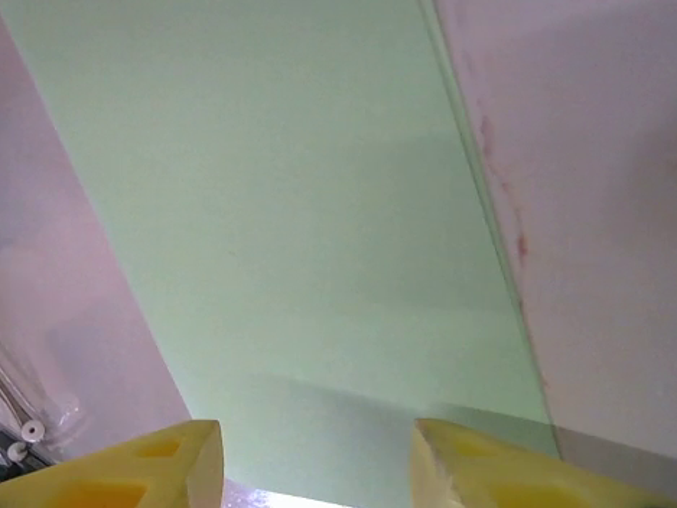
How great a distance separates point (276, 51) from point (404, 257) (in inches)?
1.45

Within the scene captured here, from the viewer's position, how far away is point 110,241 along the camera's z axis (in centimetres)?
15.0

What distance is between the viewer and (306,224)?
0.326 feet

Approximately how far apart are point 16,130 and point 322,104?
0.364 feet

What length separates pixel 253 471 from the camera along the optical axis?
0.546 ft

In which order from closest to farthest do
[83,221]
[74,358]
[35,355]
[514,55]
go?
[514,55], [83,221], [74,358], [35,355]

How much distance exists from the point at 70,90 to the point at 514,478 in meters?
0.117

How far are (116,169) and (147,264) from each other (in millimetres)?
26

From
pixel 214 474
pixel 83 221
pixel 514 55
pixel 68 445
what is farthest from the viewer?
pixel 68 445

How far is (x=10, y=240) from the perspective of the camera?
7.97 inches

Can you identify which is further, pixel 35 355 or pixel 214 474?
pixel 35 355

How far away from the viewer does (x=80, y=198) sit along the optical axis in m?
0.149

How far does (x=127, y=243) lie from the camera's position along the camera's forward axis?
0.470ft

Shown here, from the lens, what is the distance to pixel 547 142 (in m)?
0.067

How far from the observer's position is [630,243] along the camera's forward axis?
67 mm

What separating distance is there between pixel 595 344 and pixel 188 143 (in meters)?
0.078

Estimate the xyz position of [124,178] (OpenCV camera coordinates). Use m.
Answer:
(-0.050, -0.018, 0.129)

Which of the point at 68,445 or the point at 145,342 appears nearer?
the point at 145,342

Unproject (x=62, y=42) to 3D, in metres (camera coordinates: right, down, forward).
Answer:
(-0.059, -0.045, 0.116)

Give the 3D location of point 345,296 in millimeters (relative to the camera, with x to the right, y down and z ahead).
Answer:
(1, 8, 103)

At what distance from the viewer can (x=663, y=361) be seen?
7.3 cm

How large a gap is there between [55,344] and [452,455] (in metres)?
0.208

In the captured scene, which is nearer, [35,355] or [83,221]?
[83,221]
